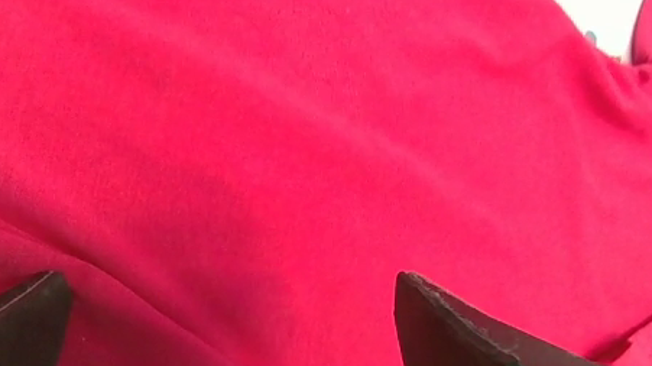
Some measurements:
**Question:** What's the camera's distance to the red fabric at column 232, row 83? Roughly is fine.
**Answer:** Roughly 18 cm from the viewpoint.

